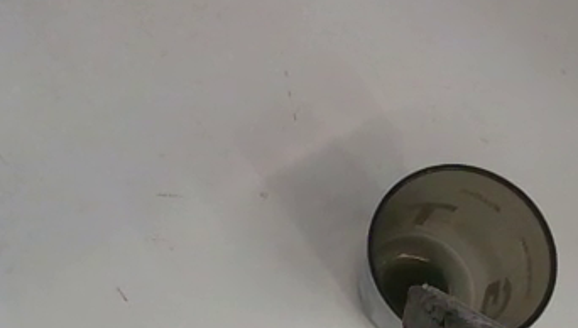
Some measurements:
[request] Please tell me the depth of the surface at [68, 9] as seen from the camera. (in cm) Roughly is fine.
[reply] 48 cm.
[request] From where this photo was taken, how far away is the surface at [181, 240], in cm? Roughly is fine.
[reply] 43 cm.
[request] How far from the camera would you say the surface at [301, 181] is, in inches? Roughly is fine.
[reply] 18 in.
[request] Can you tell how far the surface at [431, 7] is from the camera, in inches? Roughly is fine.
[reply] 20 in.
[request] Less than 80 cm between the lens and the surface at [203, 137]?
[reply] Yep.
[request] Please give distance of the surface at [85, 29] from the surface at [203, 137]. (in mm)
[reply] 111 mm.
